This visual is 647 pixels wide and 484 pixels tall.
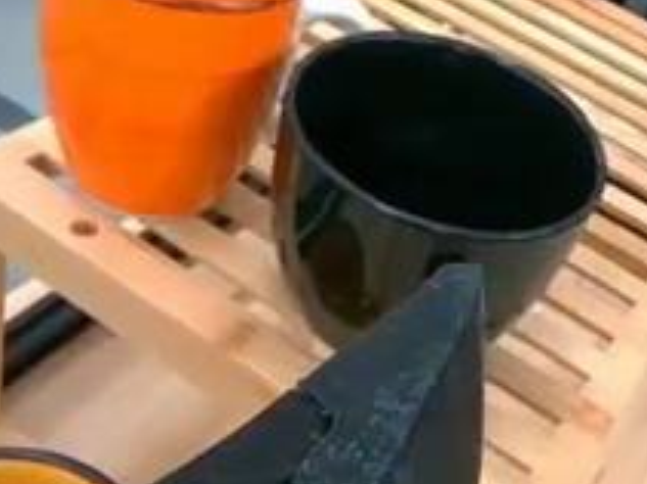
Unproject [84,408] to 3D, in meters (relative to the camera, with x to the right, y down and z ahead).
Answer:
(-0.116, 0.083, 0.548)

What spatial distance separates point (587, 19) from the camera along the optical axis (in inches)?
24.66

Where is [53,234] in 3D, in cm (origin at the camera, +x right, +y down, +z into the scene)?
(-9.5, -0.4, 39.1)

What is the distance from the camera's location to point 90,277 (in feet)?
1.273

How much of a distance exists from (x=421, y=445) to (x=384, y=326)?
1.7 cm

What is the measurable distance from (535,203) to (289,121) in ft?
0.310

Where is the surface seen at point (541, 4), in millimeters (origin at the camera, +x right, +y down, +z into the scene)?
(141, -155, 625)

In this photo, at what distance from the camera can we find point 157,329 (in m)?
0.379

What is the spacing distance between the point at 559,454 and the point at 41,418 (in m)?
0.284

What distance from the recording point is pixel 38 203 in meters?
0.401

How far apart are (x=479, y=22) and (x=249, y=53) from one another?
276mm

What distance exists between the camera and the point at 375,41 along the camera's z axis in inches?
13.94

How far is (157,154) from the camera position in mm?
377

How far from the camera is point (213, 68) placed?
13.71 inches

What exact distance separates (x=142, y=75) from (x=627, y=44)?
0.372m

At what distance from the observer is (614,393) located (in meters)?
0.383

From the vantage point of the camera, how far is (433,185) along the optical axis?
374mm
